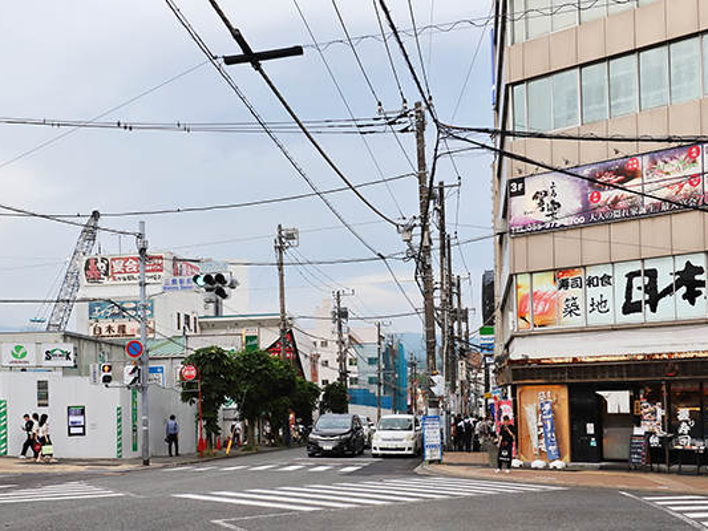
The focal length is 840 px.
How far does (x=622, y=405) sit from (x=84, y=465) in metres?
17.8

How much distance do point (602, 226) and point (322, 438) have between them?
14.7 meters

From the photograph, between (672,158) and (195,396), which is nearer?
(672,158)

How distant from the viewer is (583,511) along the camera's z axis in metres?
14.0

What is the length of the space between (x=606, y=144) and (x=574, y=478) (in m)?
10.2

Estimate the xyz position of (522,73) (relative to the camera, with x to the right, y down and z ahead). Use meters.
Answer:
(5.55, -6.31, 27.62)

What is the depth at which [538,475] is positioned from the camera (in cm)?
2287

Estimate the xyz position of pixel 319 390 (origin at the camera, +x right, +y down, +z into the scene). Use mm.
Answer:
(-2658, 9648, 64210)

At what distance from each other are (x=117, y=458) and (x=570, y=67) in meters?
21.7

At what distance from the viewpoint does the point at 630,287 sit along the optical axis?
2492 centimetres

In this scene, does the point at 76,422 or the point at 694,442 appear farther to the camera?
the point at 76,422

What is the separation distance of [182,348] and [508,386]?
1282 inches

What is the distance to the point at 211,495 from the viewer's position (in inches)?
662

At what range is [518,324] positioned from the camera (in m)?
27.7

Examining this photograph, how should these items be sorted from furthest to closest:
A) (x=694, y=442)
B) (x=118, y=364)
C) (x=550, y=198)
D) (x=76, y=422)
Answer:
(x=118, y=364), (x=76, y=422), (x=550, y=198), (x=694, y=442)

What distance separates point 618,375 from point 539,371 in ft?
8.30

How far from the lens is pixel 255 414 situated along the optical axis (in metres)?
46.5

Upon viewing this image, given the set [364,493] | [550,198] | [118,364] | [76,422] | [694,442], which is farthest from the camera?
[118,364]

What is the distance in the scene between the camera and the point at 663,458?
80.1ft

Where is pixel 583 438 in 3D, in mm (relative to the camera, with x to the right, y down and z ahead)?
(7028, 5304, 25723)

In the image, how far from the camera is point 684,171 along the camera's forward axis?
23.9 metres

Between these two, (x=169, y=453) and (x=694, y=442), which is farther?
(x=169, y=453)

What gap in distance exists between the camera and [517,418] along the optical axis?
1057 inches
